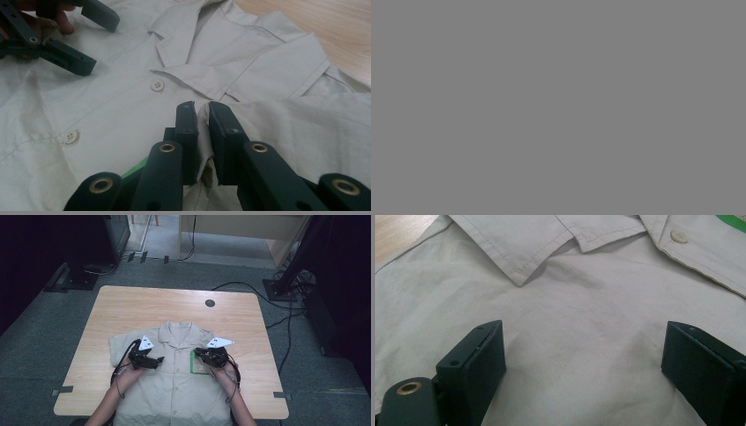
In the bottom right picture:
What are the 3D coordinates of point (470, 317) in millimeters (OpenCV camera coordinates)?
(-44, -2, 111)

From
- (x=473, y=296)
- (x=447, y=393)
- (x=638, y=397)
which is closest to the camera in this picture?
(x=447, y=393)

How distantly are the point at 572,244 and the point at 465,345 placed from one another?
0.08 meters

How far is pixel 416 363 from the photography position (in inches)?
3.93

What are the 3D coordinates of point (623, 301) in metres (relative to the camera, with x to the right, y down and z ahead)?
(0.032, -0.009, 0.112)

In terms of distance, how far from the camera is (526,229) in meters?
0.12

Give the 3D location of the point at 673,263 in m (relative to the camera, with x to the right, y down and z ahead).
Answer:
(0.063, -0.032, 0.123)

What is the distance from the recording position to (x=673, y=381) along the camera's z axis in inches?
3.36

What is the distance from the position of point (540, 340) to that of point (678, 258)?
3.35 inches

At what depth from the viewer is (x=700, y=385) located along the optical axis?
0.224 feet

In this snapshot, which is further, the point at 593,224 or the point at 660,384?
the point at 593,224

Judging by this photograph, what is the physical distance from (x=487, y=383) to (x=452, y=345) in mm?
41

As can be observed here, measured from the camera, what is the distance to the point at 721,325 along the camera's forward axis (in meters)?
0.10

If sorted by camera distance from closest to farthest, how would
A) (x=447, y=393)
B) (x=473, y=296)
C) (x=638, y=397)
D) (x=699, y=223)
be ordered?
(x=447, y=393) → (x=638, y=397) → (x=473, y=296) → (x=699, y=223)

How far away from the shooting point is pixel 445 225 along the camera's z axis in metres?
0.14

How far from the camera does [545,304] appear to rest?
114 mm

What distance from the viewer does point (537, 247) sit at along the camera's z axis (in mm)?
122

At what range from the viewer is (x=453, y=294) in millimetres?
117

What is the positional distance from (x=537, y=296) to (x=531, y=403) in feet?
0.17

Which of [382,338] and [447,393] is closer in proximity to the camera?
[447,393]

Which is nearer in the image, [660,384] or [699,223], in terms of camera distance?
[660,384]

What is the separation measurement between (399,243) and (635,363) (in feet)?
0.52
